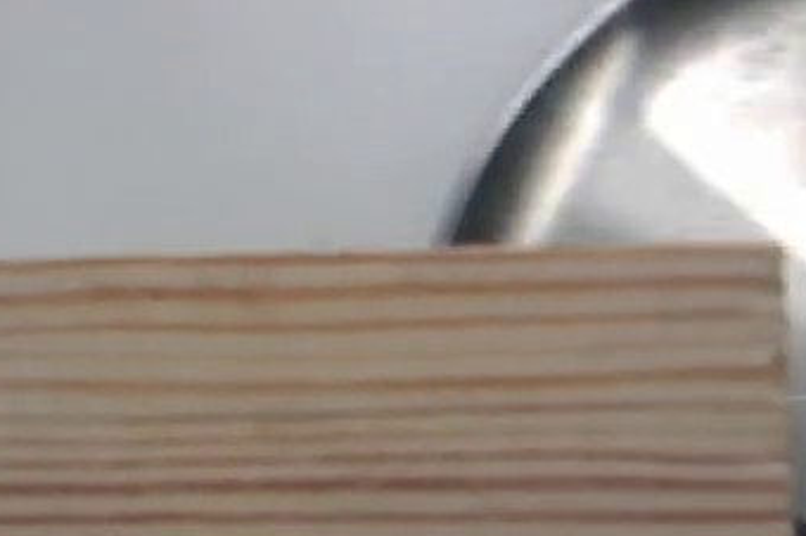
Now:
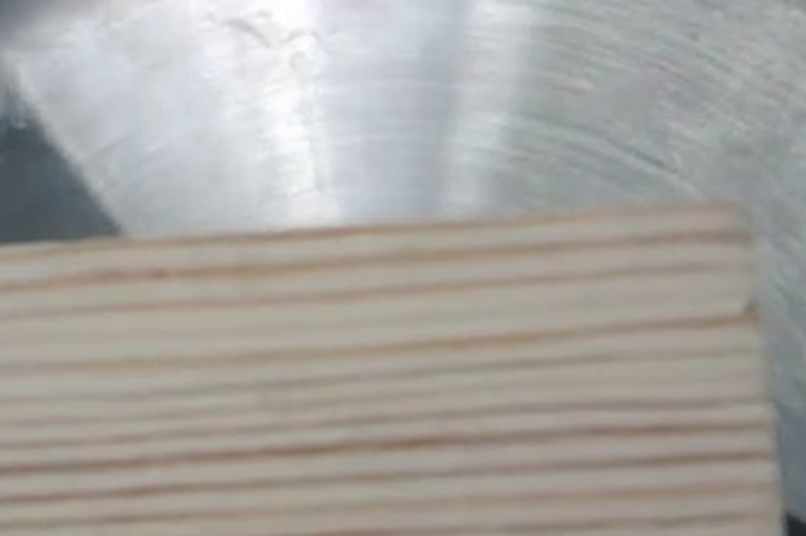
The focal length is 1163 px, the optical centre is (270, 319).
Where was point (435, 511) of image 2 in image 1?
moved
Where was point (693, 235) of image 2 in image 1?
moved
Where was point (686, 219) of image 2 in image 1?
moved
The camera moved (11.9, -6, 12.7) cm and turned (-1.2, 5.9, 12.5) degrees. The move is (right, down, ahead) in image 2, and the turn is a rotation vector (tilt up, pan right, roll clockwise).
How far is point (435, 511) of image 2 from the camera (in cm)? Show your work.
Match in image 1: it moved, so can't triangulate
Depth by eye: about 8.2 cm
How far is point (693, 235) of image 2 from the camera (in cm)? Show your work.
Match in image 1: it moved, so can't triangulate
Depth by eye: about 8.5 cm
